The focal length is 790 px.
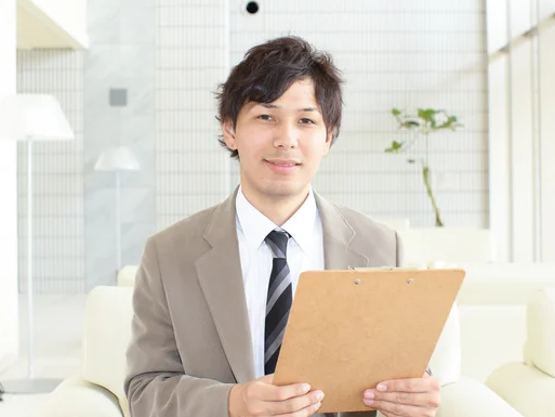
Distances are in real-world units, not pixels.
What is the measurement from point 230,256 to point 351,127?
8718mm

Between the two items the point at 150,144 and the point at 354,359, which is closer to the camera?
the point at 354,359

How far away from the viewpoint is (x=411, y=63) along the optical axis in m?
10.4

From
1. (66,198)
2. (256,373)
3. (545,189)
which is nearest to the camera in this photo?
(256,373)

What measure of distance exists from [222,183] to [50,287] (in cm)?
257

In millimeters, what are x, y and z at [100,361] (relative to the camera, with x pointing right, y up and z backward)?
(-531, -457, -2372)

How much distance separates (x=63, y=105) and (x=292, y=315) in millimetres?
9272

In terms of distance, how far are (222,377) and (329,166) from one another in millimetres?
8662

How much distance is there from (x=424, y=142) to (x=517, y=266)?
7.11 metres

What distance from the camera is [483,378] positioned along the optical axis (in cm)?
288

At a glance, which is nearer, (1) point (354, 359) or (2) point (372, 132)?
(1) point (354, 359)

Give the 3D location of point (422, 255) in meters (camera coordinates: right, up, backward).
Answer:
(1.16, -0.37, -6.32)

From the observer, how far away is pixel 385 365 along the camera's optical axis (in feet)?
5.06

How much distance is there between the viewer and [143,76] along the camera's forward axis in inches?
405

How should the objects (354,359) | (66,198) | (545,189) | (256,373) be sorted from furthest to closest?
1. (66,198)
2. (545,189)
3. (256,373)
4. (354,359)

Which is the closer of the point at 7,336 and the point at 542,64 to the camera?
the point at 7,336

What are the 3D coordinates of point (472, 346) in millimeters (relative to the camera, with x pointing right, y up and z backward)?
(709, -501, -2871)

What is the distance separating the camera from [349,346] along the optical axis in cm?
149

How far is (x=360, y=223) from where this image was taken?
76.6 inches

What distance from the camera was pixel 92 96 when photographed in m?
10.2

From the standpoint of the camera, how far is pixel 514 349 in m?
2.88

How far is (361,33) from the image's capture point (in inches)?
410

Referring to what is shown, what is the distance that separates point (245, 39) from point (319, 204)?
887 cm
